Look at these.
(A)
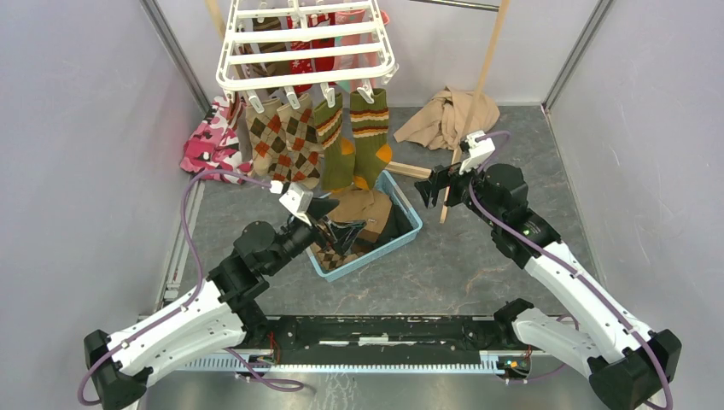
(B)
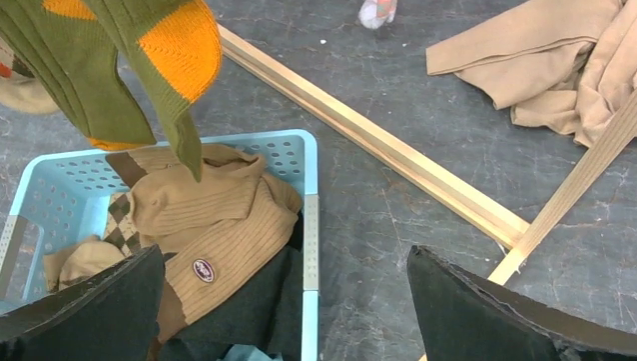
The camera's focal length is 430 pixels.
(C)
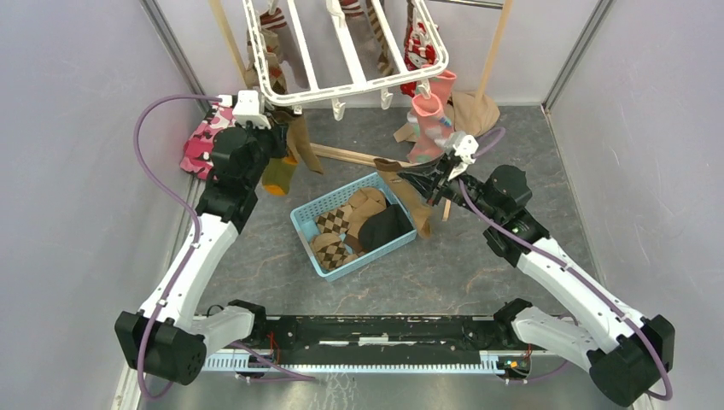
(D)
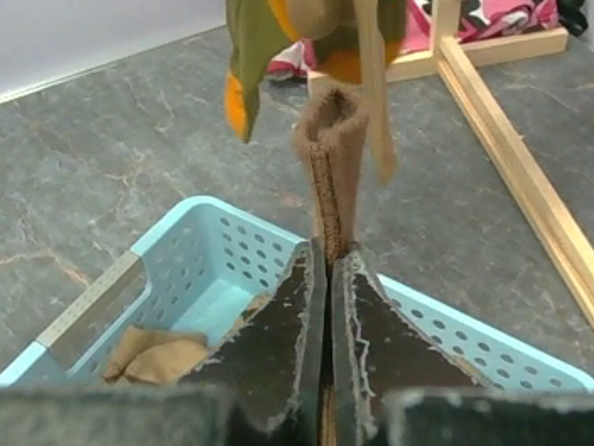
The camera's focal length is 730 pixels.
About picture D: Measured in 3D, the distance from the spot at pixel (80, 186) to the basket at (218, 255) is 7.0 inches.
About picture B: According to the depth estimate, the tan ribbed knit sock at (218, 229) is 15.4 inches from the camera.
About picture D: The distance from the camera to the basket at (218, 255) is 21.2 inches.
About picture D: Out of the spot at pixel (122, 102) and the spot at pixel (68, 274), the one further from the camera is the spot at pixel (122, 102).
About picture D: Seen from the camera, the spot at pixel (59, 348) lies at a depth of 17.6 inches.
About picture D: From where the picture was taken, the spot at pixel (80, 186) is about 25.3 inches away.
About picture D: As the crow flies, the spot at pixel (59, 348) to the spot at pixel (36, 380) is 0.9 inches.
